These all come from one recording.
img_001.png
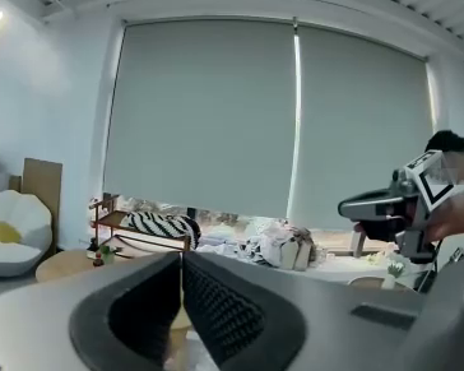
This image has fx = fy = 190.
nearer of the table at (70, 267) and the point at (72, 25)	The table at (70, 267).
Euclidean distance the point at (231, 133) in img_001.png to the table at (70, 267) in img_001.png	1.55 m.
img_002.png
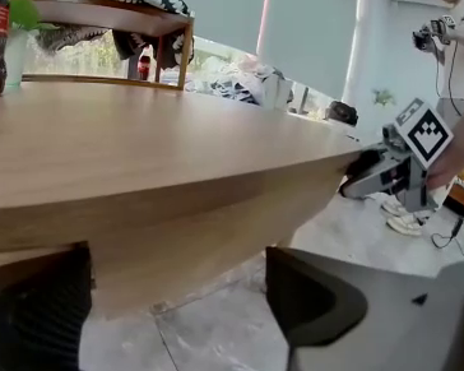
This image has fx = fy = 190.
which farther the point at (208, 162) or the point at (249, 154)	The point at (249, 154).
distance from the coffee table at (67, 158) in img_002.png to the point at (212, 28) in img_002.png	1.27 m.
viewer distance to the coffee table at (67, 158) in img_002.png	0.05 m.
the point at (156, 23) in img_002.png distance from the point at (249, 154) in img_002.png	0.64 m.
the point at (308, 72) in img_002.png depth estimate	1.67 m.
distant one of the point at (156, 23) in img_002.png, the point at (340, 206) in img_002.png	The point at (340, 206) in img_002.png.
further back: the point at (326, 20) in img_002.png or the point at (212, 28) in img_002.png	The point at (326, 20) in img_002.png.
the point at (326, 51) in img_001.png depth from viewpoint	1.57 m.
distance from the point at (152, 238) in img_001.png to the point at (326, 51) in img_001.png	2.37 m.
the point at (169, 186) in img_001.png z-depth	1.65 m.
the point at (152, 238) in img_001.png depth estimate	1.60 m.
